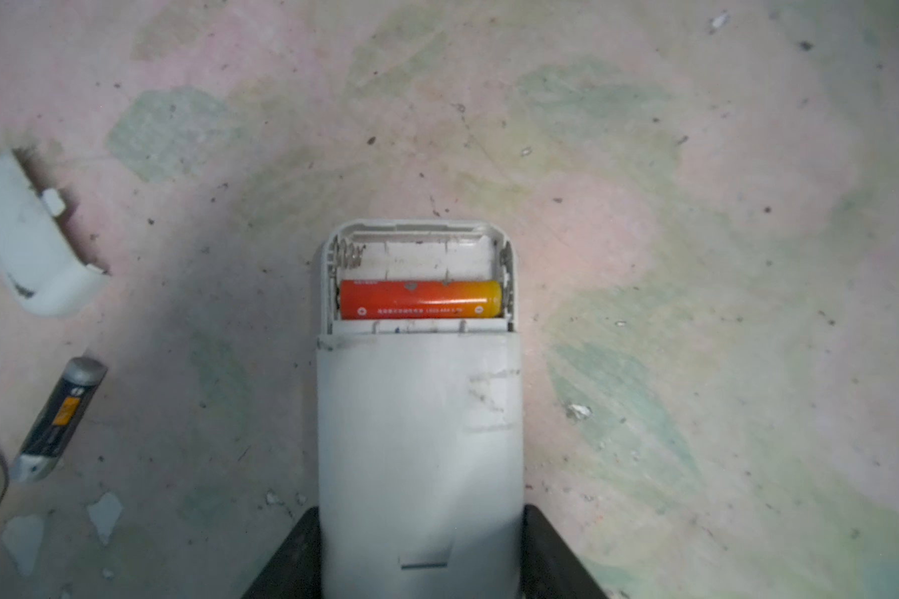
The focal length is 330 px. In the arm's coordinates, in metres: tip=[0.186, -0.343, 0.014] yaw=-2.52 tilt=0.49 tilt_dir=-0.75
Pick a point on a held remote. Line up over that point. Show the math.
Held remote: pixel (420, 440)
Where the gripper would land: (416, 522)
Gap right in the image ≈ 0.002 m
Gap up in the image ≈ 0.023 m
Image right, in the arm's axes = (cos(yaw), sin(yaw)) = (cos(-2.52), sin(-2.52)) = (-0.813, -0.582)
Image up, in the arm's axes = (-sin(yaw), cos(yaw)) = (0.582, -0.813)
Move = gap right · image right + gap up · image up = 0.002 · (-0.813, -0.582) + 0.023 · (0.582, -0.813) = (0.012, -0.020) m
New position = tip + move = (0.186, -0.343) + (0.012, -0.020) = (0.198, -0.363) m
Length of the move = √(0.012² + (-0.020)²) = 0.023 m
Lined up already (within 0.02 m)? 0.023 ≥ 0.02, so no
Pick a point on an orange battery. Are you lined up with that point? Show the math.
Orange battery: pixel (420, 299)
Where the gripper would land: (416, 522)
Gap right in the image ≈ 0.001 m
Gap up in the image ≈ 0.057 m
Image right, in the arm's axes = (cos(yaw), sin(yaw)) = (cos(-2.52), sin(-2.52)) = (-0.813, -0.582)
Image up, in the arm's axes = (-sin(yaw), cos(yaw)) = (0.582, -0.813)
Move = gap right · image right + gap up · image up = 0.001 · (-0.813, -0.582) + 0.057 · (0.582, -0.813) = (0.032, -0.047) m
New position = tip + move = (0.186, -0.343) + (0.032, -0.047) = (0.218, -0.390) m
Length of the move = √(0.032² + (-0.047)²) = 0.057 m
Lined up (within 0.02 m)? 0.057 ≥ 0.02, so no
